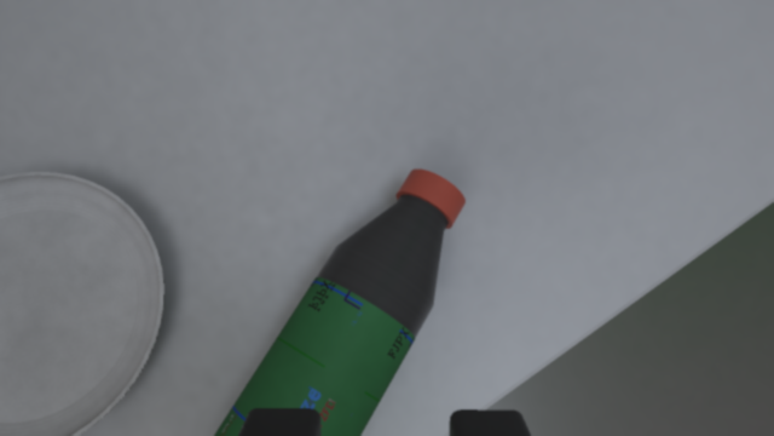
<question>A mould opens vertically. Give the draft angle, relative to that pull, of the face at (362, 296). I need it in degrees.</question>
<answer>86</answer>
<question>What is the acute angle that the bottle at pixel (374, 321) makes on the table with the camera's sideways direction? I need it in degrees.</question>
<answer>59</answer>
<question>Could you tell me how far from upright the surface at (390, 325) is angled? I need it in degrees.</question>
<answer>58</answer>
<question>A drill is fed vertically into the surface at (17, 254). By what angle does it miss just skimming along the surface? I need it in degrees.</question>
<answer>90</answer>
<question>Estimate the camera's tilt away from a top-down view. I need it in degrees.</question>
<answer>17</answer>
